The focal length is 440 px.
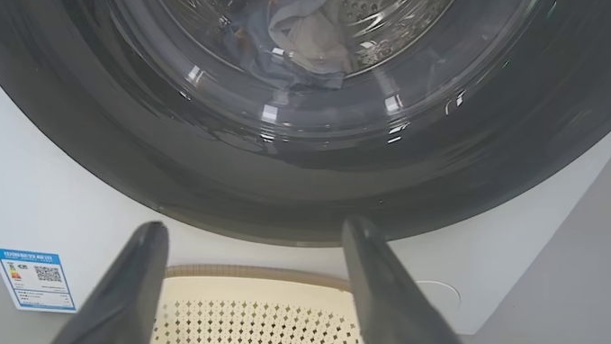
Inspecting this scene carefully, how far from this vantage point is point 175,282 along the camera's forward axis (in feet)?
1.451

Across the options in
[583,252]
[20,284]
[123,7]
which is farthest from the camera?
[583,252]

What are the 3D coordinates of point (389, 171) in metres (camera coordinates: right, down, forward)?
(0.063, 0.000, 0.344)

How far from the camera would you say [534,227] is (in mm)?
454

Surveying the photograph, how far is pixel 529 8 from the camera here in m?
0.289

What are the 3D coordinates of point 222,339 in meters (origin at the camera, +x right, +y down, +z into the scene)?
(-0.095, 0.192, 0.505)

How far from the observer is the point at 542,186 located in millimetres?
416

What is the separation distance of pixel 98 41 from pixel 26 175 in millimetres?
158

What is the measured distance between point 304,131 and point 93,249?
0.249 m

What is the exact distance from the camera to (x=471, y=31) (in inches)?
12.53

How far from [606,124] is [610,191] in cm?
70.3

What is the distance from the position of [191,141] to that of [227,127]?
0.097 ft

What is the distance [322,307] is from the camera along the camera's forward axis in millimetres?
480

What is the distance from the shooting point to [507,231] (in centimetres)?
45.4

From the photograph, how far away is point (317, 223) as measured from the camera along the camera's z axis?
0.360 meters

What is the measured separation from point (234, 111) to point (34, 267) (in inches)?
11.39

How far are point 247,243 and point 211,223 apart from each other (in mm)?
88

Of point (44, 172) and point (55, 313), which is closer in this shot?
point (44, 172)

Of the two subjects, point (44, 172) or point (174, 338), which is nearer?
point (44, 172)

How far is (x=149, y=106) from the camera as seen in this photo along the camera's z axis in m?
0.306

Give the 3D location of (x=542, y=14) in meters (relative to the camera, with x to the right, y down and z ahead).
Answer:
(0.150, -0.100, 0.286)

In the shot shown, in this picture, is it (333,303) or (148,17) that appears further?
(333,303)

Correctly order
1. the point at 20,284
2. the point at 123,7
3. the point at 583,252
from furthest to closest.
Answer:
1. the point at 583,252
2. the point at 20,284
3. the point at 123,7
